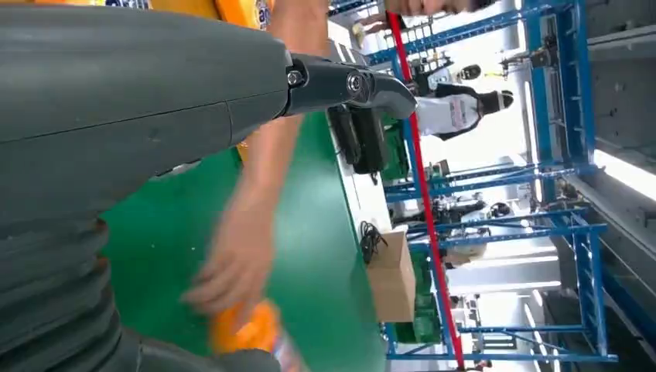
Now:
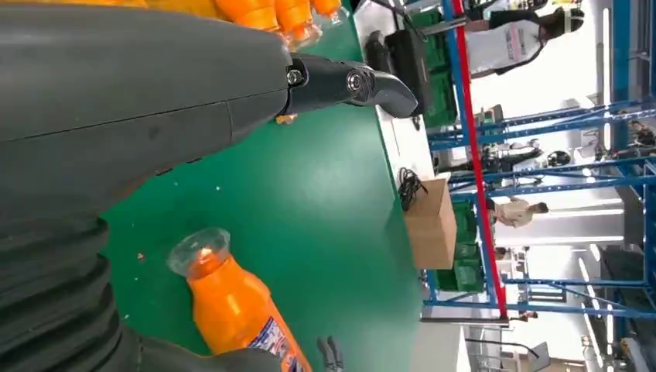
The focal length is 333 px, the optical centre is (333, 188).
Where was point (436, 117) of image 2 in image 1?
[390, 171]
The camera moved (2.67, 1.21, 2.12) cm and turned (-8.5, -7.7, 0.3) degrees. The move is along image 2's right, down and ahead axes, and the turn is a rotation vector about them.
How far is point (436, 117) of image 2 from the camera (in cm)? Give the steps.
Match in image 1: (390, 171)
Lens distortion: small
With the camera's turn undone = (390, 171) rotated by (8.5, 7.7, -0.3) degrees = (439, 119)
Parallax in x = 439 - 436 = 3 px, too small to triangulate
Depth ≈ 262.6 cm
